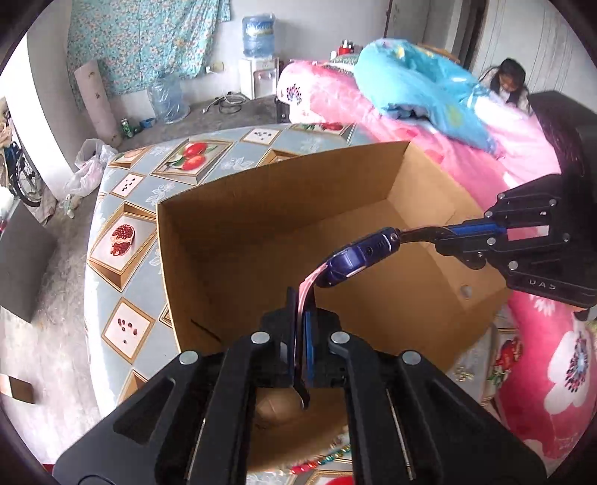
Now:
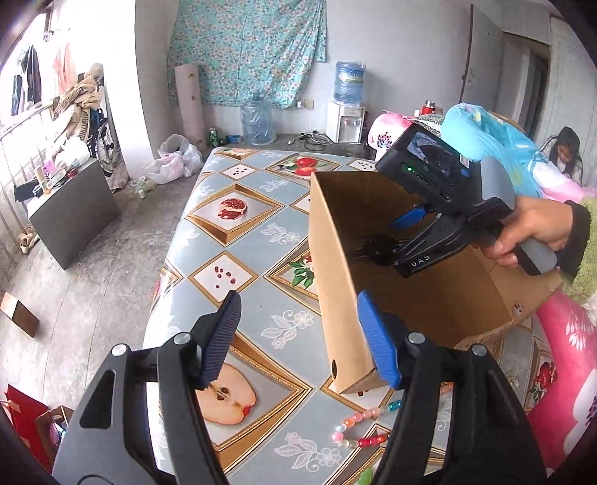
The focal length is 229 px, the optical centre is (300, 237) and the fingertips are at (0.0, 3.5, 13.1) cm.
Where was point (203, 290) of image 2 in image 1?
[115, 347]
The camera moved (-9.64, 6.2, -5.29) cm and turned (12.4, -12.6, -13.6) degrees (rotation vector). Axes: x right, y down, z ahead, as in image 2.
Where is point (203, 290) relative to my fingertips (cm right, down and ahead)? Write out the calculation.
Match in image 1: (115, 347)
Lens distortion: too large to triangulate
Estimated depth ≈ 26.6 cm
Right of the camera ≈ -12.2 cm
Down from the camera ≈ 6.7 cm
Offset = (right, down, depth) - fingertips = (-12.2, 6.7, 26.6) - (0.0, 3.5, 13.1) = (-12.2, 3.2, 13.5) cm
Would the fingertips close on that exact spot? no
